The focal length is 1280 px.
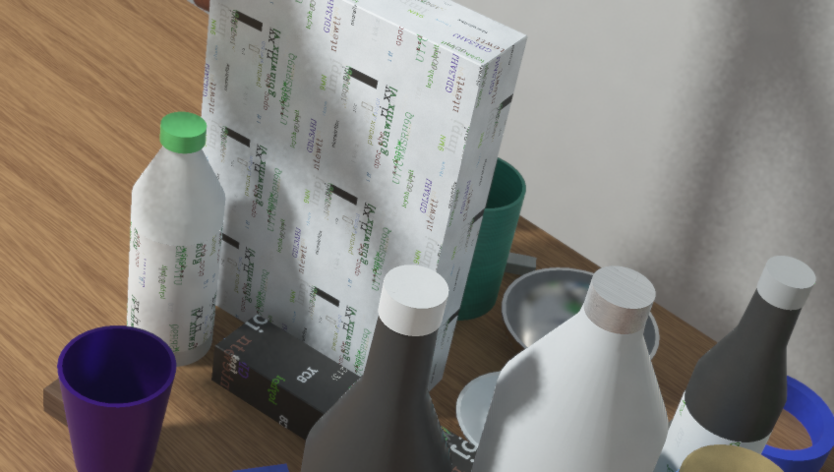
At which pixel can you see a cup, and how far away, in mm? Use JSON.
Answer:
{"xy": [115, 380], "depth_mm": 852}

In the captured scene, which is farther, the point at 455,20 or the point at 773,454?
the point at 773,454

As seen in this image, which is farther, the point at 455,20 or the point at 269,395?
the point at 269,395

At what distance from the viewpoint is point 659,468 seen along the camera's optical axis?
0.86 m

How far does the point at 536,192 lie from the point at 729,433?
83.8cm

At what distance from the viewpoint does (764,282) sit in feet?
2.49

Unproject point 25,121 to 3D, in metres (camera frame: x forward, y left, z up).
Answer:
(1.142, 0.349, 0.102)

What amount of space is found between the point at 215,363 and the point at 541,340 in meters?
0.36

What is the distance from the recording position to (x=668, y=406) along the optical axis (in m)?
0.99

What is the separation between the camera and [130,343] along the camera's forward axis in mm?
838

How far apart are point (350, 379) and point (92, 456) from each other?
18.7 centimetres

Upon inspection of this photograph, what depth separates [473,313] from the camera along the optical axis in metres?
1.03

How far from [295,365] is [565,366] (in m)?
0.34

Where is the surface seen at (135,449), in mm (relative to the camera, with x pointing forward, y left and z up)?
(817, 180, -136)

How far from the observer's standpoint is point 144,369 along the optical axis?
0.84 metres

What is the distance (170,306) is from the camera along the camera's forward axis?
2.945 ft

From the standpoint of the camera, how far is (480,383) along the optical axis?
94.6 centimetres

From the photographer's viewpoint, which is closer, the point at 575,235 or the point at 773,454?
the point at 773,454
